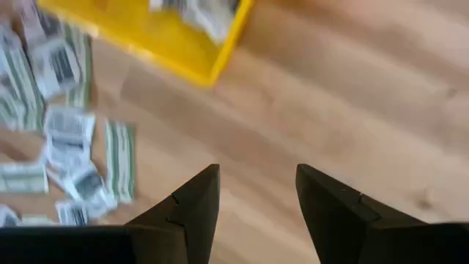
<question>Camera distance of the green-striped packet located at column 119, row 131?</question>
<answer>23.7 cm.</answer>
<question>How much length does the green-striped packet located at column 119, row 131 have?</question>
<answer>8.1 cm.</answer>
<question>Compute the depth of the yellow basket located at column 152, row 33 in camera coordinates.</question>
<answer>21.5 cm.</answer>
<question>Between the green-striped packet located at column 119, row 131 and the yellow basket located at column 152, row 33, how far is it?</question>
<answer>10.0 cm.</answer>
